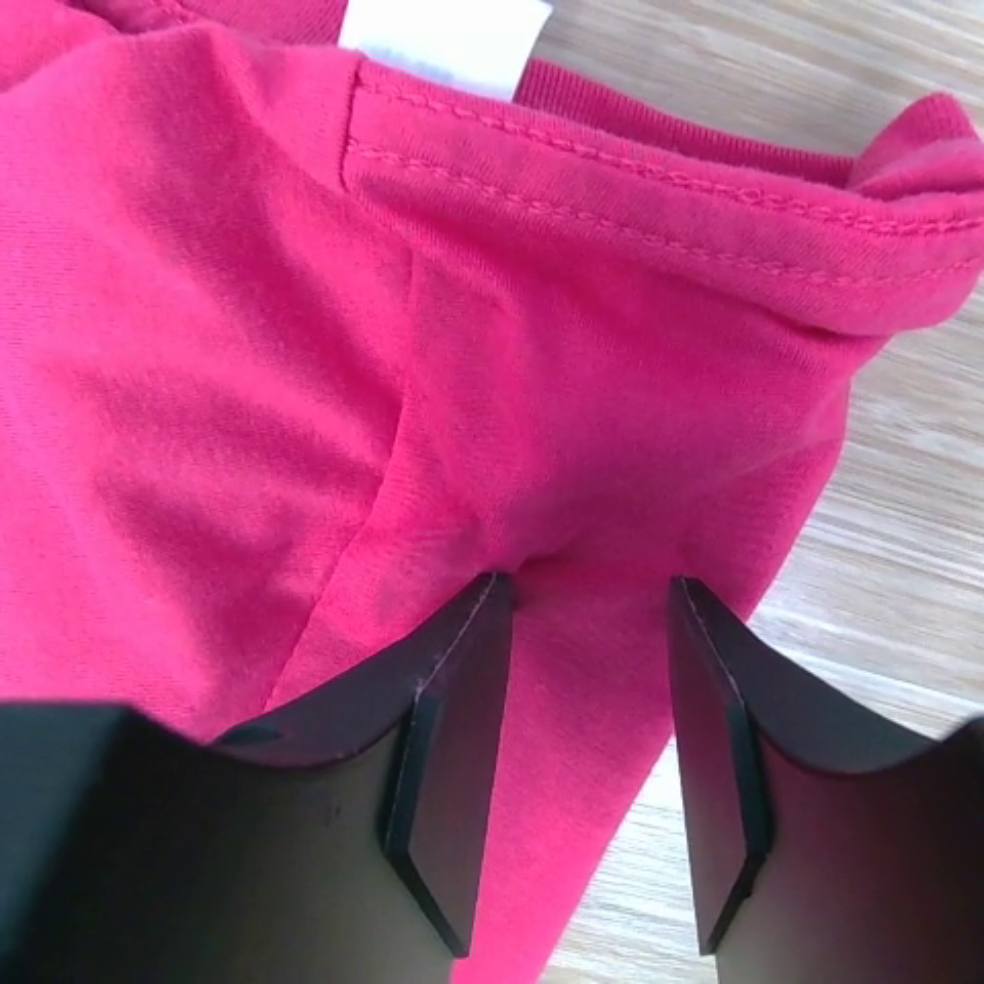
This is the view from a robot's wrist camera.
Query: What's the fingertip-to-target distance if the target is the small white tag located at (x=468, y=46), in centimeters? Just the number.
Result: 9.3
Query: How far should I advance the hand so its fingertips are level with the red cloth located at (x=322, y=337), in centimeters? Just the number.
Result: 2.1
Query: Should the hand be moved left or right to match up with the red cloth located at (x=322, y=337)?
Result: left
